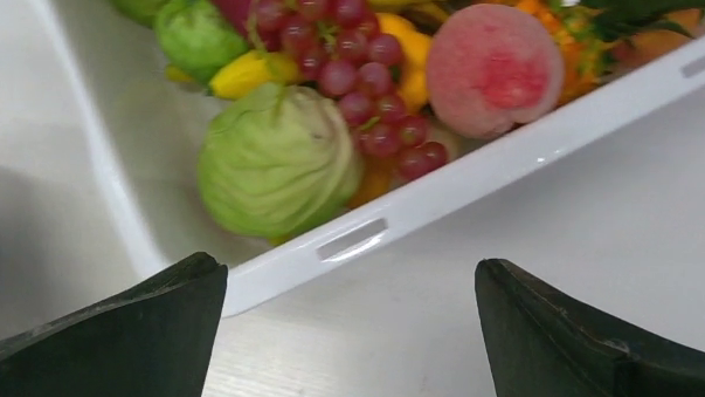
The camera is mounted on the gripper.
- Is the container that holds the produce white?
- Yes, the container is white.
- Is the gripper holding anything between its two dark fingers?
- No, nothing.
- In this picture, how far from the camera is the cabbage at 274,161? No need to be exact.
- Roughly 264 mm.
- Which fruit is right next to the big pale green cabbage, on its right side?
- The bunch of red grapes
